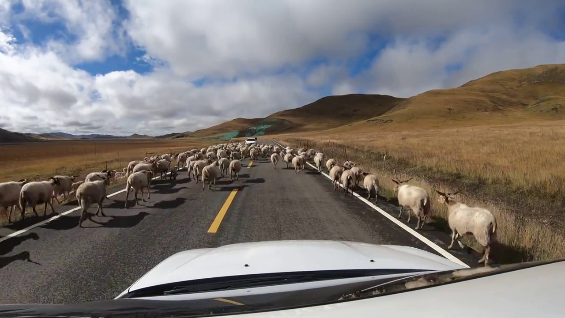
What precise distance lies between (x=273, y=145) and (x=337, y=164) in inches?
1193

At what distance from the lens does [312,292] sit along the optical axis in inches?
90.8

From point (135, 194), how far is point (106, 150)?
60.4 metres

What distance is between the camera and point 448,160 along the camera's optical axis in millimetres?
17031

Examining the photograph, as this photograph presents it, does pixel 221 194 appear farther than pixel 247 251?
Yes

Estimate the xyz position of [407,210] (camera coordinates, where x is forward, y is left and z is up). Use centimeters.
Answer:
(874, -315, -130)

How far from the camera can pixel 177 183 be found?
14.6 metres

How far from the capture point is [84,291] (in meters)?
4.21

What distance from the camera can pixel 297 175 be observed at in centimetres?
1653

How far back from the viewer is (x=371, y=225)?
7.12 meters

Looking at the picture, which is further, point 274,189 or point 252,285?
point 274,189

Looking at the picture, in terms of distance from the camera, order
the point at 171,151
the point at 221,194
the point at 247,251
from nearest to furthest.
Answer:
the point at 247,251 < the point at 221,194 < the point at 171,151

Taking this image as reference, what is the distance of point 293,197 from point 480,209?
5.95 meters

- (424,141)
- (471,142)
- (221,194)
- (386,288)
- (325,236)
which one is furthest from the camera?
(424,141)

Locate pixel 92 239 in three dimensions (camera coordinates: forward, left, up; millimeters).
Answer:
(6477, 3545, -1503)

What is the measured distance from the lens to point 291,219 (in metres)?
7.87

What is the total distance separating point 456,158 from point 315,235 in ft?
47.1

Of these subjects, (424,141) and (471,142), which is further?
(424,141)

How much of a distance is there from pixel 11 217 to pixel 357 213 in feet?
28.2

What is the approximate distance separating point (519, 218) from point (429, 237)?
261 centimetres

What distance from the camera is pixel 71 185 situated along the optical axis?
11672 mm

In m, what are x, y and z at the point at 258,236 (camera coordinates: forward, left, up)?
(6.38, 0.44, -1.43)

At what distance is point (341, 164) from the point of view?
57.6 feet
